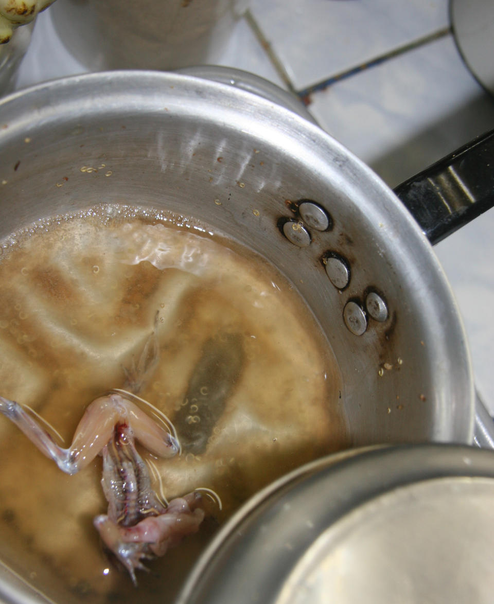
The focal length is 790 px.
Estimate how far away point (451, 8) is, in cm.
30.6
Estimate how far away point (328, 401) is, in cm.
24.5
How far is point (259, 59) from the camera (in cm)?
29.5
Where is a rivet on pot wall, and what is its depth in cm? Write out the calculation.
Pixel: (337, 269)
Edge pixels: (329, 252), (345, 287)
Size in the image = √((345 - 329)² + (287 - 252)²) = 38 px
Real size ≈ 1.1 cm
Depth = focal length · real size / size in the image = 790 · 1.1 / 38 = 22.9 cm
